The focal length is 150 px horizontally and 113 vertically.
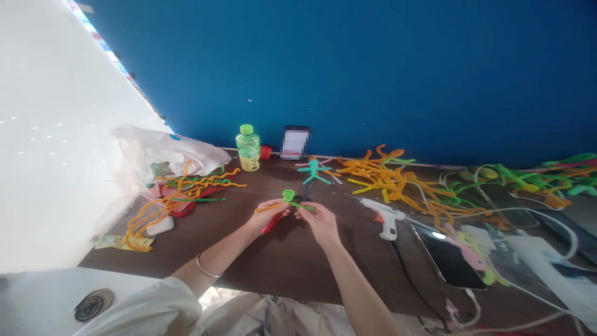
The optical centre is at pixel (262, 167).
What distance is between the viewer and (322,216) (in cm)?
33.7

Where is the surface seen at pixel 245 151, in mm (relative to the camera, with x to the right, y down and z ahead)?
(-45, -57, 396)

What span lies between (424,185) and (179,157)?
0.741m

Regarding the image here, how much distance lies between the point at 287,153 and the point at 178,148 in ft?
1.130

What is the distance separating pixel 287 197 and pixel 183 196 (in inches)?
11.59

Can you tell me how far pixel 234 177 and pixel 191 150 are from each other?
0.545 ft

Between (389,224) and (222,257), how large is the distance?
1.327ft

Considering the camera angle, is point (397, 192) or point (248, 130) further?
point (397, 192)

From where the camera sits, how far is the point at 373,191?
1.512 ft

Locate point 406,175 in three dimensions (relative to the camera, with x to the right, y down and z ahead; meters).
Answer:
(0.477, 0.036, 0.494)

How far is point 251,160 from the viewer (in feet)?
1.431

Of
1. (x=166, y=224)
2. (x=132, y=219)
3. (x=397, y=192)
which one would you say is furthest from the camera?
(x=397, y=192)

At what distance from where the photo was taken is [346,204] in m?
0.424

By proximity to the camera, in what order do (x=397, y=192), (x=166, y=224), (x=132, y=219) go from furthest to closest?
(x=397, y=192) → (x=166, y=224) → (x=132, y=219)

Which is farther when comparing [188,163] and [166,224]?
[188,163]

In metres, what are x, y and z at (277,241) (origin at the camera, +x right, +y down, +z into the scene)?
(0.037, 0.238, 0.361)

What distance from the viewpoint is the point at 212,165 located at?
47.6 centimetres

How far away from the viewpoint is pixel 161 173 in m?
0.443

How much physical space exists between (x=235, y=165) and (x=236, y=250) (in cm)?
31.9

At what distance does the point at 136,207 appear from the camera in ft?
1.349

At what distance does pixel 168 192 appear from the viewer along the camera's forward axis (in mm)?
454

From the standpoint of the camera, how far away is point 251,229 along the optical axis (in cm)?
32.0
